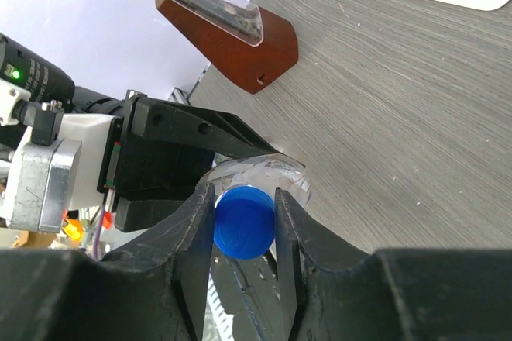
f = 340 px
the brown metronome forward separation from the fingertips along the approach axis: 0.332 m.
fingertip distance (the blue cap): 0.008 m.
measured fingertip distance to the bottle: 0.018 m.
